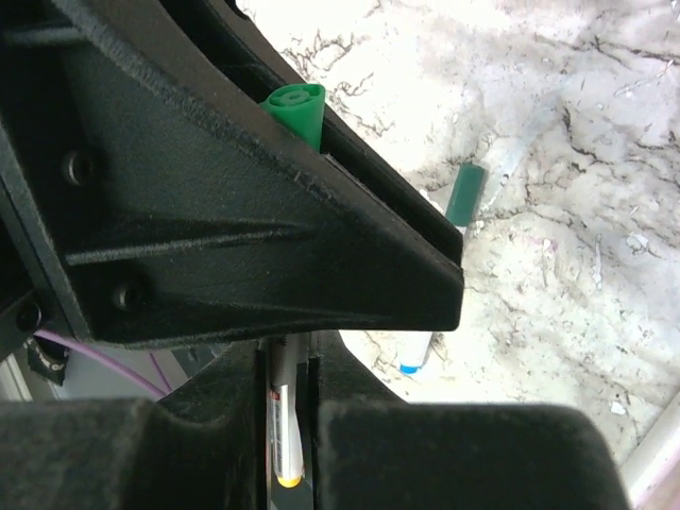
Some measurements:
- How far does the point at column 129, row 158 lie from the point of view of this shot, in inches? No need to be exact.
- 3 inches
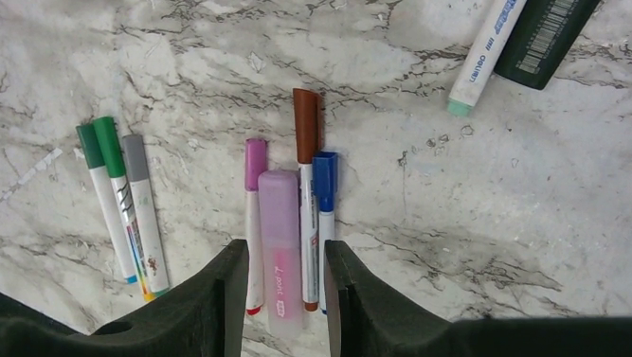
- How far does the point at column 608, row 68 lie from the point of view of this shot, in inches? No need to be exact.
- 7 inches
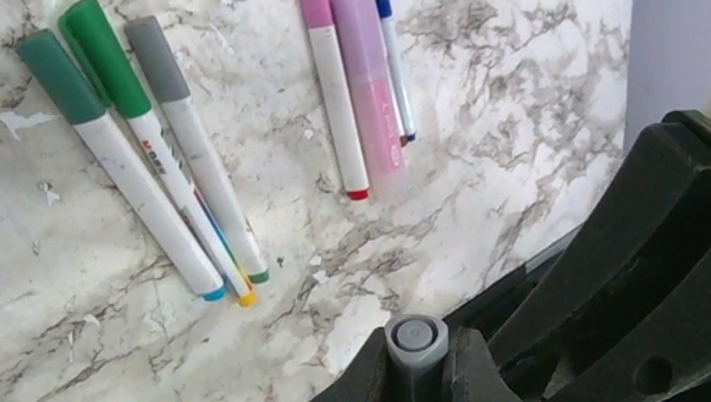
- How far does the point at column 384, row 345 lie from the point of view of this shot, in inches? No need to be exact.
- 5 inches
